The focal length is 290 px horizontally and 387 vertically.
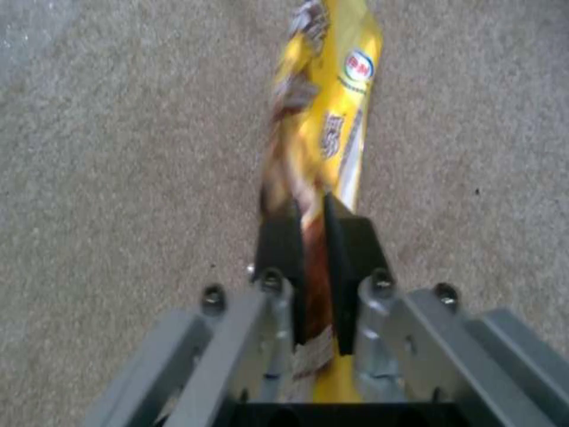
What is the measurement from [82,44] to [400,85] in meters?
0.223

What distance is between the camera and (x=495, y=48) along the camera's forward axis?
21.3 cm

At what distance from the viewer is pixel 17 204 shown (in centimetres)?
17.9

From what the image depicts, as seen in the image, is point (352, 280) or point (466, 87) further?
point (466, 87)

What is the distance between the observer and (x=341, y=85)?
0.183 metres

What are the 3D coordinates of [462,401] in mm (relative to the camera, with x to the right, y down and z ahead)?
(36, 30, 60)

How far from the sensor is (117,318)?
6.64 inches

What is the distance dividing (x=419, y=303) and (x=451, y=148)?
150mm

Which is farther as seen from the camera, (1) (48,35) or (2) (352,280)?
(1) (48,35)

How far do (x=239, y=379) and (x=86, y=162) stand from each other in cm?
17.6

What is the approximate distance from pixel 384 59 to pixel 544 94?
0.117m

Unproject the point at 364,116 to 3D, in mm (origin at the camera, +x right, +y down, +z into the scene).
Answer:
(49, -46, 187)

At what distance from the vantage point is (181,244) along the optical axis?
0.178 meters

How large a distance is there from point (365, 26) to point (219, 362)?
189mm

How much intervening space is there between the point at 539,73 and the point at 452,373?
23.3 centimetres

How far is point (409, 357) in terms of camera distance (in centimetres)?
7.7

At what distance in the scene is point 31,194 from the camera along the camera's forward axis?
180mm

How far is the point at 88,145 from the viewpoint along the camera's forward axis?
186 millimetres

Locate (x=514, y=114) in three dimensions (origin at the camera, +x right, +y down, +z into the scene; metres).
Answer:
(0.160, -0.052, 0.204)

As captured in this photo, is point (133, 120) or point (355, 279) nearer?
point (355, 279)

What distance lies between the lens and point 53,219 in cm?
17.8
